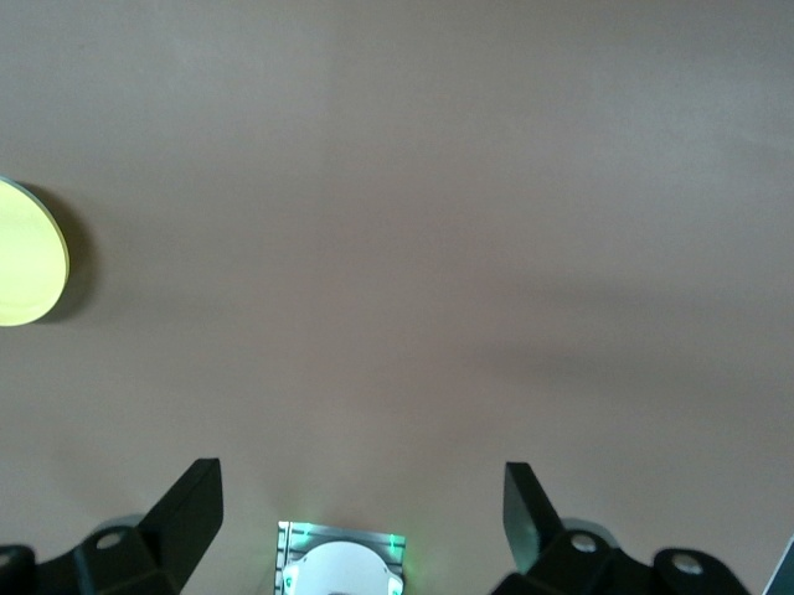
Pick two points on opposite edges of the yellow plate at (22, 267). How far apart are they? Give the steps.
Real span ~ 15.6 cm
Edges: (35, 196), (35, 320)
Span in the image = 320 - 196 = 124 px
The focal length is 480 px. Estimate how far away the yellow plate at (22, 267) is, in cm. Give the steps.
Distance = focal length * real span / span in the image = 480 * 15.6 / 124 = 60.4 cm
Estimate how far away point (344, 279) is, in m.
0.610
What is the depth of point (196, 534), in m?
0.131
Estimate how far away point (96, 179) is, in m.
0.579
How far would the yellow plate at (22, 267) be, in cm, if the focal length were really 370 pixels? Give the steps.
Distance = focal length * real span / span in the image = 370 * 15.6 / 124 = 46.5 cm
